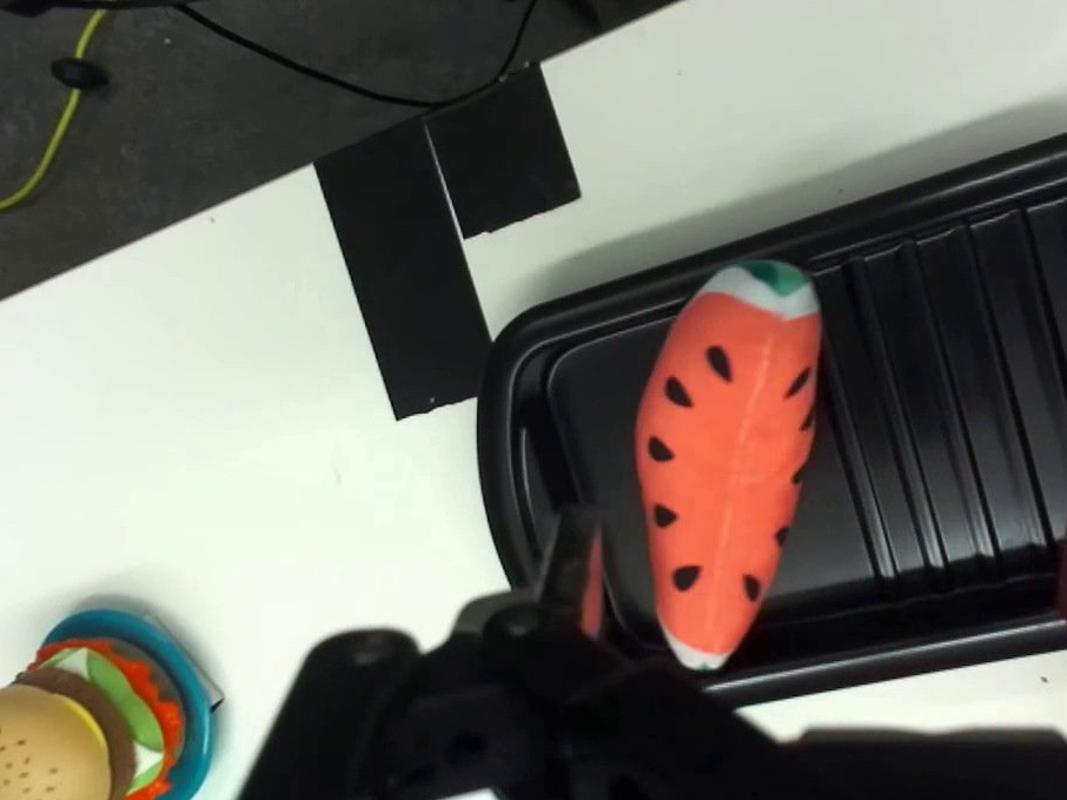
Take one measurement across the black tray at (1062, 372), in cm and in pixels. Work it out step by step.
Physical size: about 15.4 cm
Edge pixels: (829, 211), (960, 663)
Apparent size = sqrt((960 - 829)^2 + (663 - 211)^2) = 471 px
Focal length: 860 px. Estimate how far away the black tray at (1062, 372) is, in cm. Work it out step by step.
Distance = focal length * physical size / apparent size = 860 * 15.4 / 471 = 28.1 cm
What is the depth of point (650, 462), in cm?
27.2
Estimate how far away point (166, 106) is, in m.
1.272
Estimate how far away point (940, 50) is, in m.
0.284
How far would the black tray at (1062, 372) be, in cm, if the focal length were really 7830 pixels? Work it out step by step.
Distance = focal length * physical size / apparent size = 7830 * 15.4 / 471 = 256.0 cm
